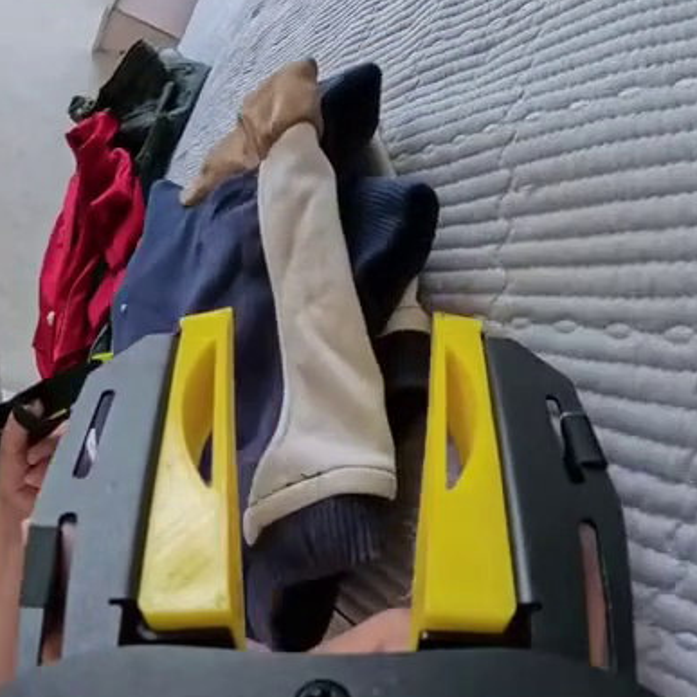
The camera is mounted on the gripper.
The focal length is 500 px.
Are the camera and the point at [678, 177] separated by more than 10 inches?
Nope
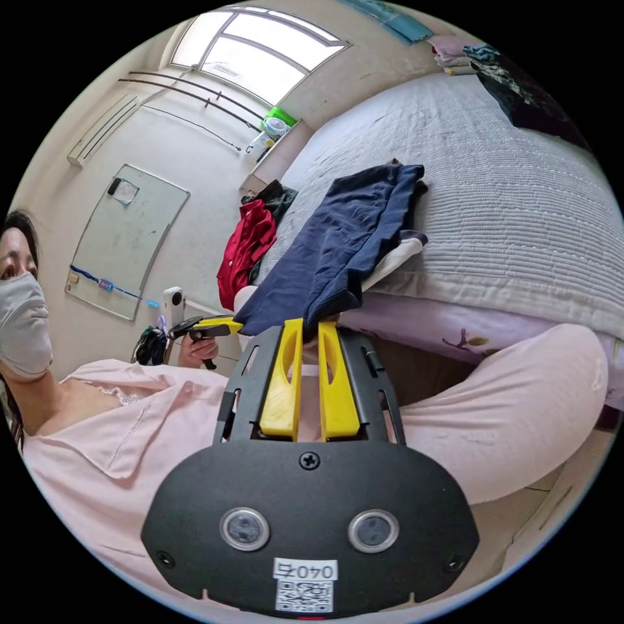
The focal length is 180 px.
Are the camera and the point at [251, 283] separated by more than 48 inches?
Nope
